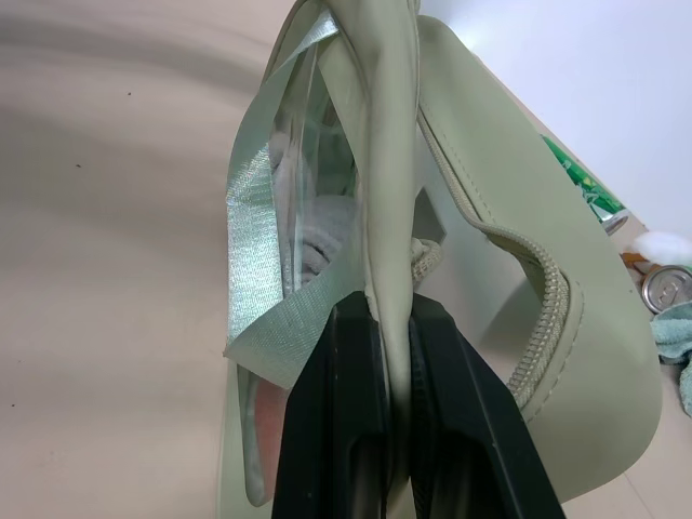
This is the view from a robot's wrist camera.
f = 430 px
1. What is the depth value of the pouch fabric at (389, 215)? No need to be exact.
about 4 inches
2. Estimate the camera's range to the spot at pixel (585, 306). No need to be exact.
about 3 inches
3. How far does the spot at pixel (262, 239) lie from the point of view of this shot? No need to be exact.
about 8 inches
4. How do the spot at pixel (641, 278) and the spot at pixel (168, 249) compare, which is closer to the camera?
the spot at pixel (168, 249)
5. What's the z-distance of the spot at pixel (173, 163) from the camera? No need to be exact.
about 11 inches
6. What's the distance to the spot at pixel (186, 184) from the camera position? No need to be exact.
about 11 inches
